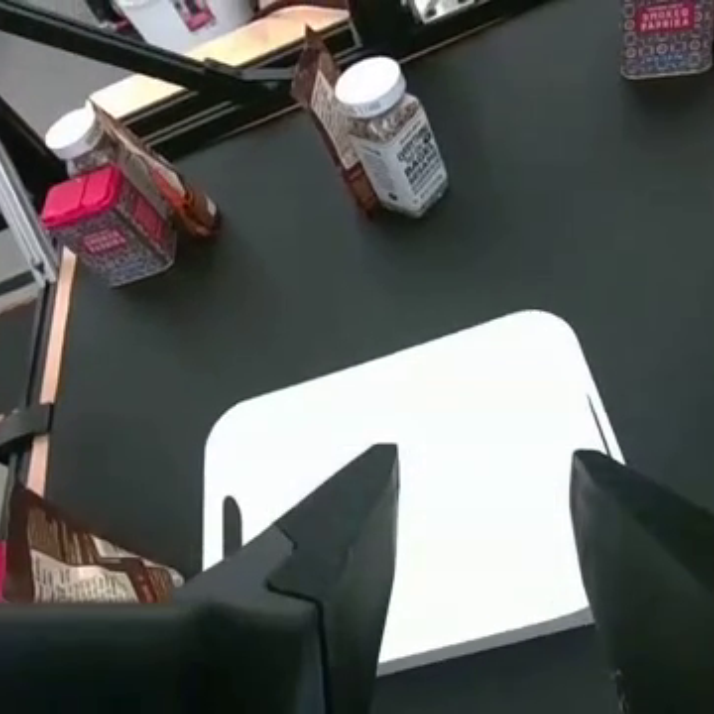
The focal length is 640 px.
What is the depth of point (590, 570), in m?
0.096
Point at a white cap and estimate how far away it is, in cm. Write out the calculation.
Pixel: (371, 82)
Edges: (344, 105), (399, 69)
Size in pixels = √((399 − 344)² + (105 − 69)²) = 66 px
Physical size ≈ 4.2 cm
Depth = focal length × physical size / size in pixels = 640 × 4.2 / 66 = 40.7 cm
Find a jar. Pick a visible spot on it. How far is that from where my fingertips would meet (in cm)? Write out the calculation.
Where the fingertips would meet: pixel (492, 469), depth ≈ 10.9 cm
Jar: pixel (393, 137), depth ≈ 42.5 cm
Ahead = object depth − fingertip depth = 42.5 − 10.9 = 31.6 cm
Right of the fingertips ≈ -3.5 cm
Down from the fingertips ≈ -16.6 cm
Straight-line distance = √(ahead² + right² + down²) = √(31.6² + (-3.5)² + (-16.6)²) = 35.9 cm
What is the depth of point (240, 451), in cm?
32.5
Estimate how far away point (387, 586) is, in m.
0.093
